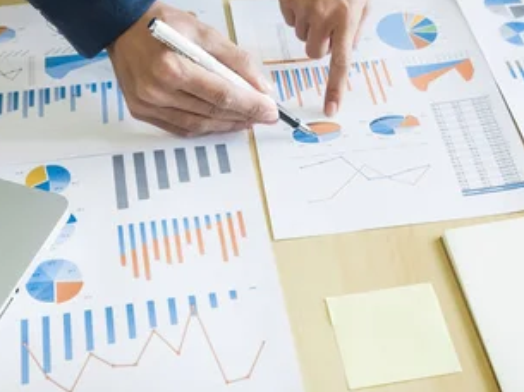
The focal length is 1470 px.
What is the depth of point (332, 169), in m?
1.127
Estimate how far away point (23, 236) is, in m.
1.049
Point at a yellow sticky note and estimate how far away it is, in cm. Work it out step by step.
Location: (392, 336)
Edge pixels: (334, 327), (452, 344)
Span in pixels = sqrt((452 - 334)**2 + (344 - 327)**2) = 119 px
Real span ~ 8.3 cm
Depth = focal length * real span / span in pixels = 1470 * 8.3 / 119 = 102.5 cm
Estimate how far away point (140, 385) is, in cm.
99.0
